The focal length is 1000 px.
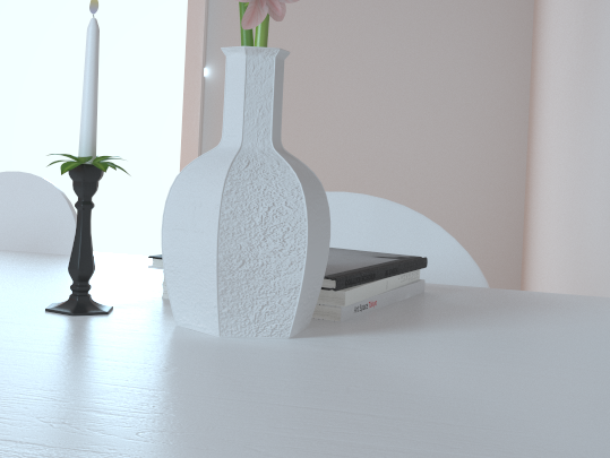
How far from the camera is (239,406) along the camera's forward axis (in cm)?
61

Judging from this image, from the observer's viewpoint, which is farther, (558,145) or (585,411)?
(558,145)

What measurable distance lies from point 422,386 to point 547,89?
2.12 meters

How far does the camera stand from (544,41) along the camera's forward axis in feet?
9.29

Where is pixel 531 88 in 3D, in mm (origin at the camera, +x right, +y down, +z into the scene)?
(732, -459, 3315)

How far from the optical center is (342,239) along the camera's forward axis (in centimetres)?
137

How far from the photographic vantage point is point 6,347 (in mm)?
730

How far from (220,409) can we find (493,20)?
117 inches

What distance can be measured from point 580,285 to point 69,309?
1.17 meters

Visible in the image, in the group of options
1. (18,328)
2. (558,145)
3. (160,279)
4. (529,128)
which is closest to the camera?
(18,328)

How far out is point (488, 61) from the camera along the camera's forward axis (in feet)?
11.1

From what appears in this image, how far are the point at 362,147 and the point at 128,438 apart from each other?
299 centimetres

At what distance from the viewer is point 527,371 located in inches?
30.4

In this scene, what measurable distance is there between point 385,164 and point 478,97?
381 millimetres

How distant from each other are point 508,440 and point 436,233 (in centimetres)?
76

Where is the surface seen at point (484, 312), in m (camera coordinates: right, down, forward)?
(0.18, 0.08, 1.04)

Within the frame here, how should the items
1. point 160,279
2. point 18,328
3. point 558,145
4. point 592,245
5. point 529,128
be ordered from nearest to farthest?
point 18,328, point 160,279, point 592,245, point 558,145, point 529,128

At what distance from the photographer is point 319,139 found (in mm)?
3502

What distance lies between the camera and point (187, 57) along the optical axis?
352cm

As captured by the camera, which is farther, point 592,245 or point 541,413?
point 592,245

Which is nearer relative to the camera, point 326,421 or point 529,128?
point 326,421

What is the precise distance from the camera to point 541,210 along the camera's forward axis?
2715 millimetres

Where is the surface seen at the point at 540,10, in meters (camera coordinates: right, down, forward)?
(0.71, -0.66, 3.05)
